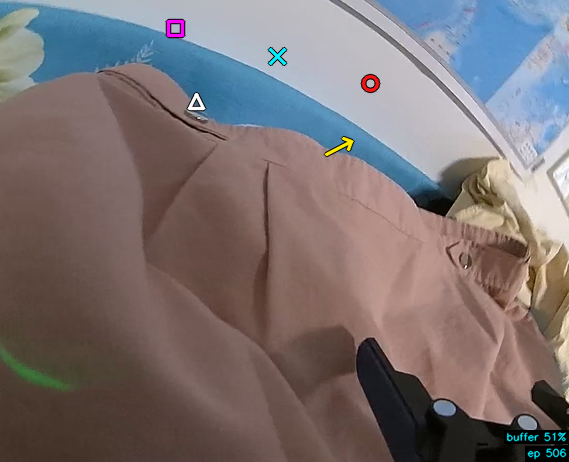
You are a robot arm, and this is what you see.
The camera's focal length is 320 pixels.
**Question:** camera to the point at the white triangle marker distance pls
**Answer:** 25.6 centimeters

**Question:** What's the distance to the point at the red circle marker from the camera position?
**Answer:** 27.8 centimeters

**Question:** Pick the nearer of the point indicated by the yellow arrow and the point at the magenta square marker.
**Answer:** the point at the magenta square marker

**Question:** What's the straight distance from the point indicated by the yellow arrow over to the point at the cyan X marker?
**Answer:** 11.2 centimeters

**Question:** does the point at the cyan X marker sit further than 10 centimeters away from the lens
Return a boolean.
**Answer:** true

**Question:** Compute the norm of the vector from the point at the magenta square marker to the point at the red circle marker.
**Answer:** 18.5 centimeters

